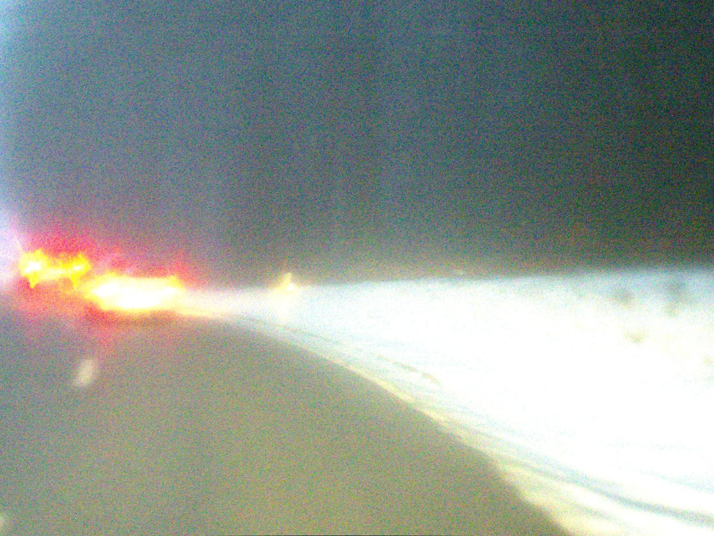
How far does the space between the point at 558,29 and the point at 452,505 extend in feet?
66.9

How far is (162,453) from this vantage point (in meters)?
10.7

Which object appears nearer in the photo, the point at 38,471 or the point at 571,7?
the point at 38,471

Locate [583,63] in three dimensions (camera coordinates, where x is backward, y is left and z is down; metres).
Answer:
(-25.41, -3.76, -3.37)

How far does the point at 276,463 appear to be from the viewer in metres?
10.5

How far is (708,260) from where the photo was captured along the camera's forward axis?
1996 cm

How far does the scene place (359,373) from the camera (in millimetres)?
18876

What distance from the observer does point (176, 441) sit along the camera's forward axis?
11.6 meters

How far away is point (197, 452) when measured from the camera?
10867 mm

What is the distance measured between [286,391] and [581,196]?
38.0 feet

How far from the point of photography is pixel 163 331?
29.1 m

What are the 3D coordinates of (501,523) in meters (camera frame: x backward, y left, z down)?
(-8.12, -0.77, 1.35)

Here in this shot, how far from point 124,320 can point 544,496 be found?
20706 millimetres

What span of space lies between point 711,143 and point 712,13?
209 centimetres

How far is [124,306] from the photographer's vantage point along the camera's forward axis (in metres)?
29.3

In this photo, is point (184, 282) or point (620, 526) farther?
point (184, 282)

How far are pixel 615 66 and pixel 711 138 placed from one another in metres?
1.86

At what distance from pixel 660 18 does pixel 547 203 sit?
632 centimetres

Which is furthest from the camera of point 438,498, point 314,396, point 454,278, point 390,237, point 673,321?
point 390,237

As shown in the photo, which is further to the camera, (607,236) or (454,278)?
(454,278)

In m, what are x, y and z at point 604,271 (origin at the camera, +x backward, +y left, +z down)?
(-22.81, -3.69, 0.05)

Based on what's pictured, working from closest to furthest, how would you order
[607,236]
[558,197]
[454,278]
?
1. [607,236]
2. [558,197]
3. [454,278]

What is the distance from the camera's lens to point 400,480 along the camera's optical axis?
9777 millimetres
